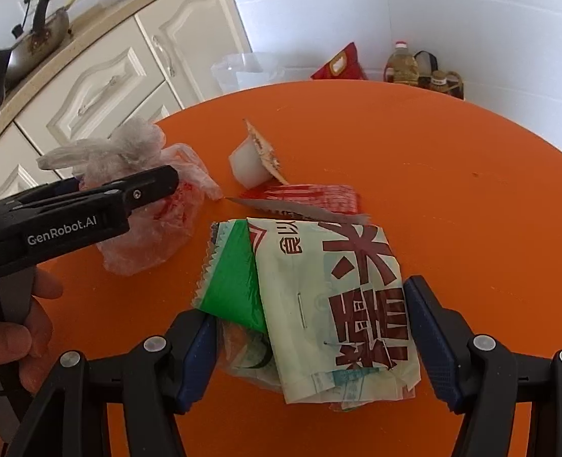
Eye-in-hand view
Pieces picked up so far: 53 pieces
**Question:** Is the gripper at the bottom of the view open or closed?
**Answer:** Closed around an item

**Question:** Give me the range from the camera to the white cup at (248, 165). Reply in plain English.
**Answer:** Close to 18.1cm.

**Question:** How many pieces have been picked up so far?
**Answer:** So far, 53 pieces have been picked up.

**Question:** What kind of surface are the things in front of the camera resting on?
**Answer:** They are on an orange tabletop with a rounded edge.

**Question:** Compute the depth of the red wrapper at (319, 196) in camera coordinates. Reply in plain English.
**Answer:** I'd say 16.0cm.

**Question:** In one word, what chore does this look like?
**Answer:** Cleaning

